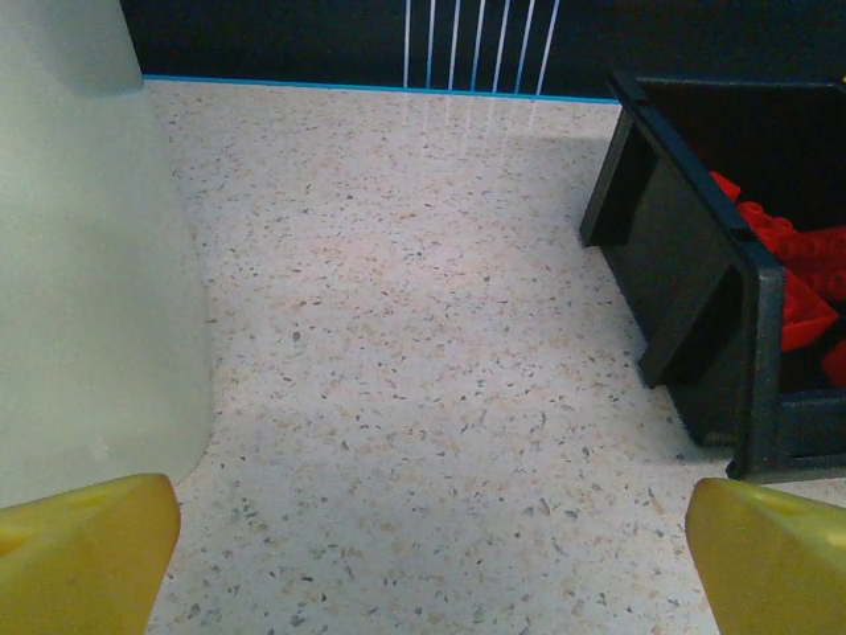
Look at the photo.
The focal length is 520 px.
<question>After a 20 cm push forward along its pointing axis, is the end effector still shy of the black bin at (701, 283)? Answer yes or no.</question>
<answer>No</answer>
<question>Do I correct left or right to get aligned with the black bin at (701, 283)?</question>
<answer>Right</answer>
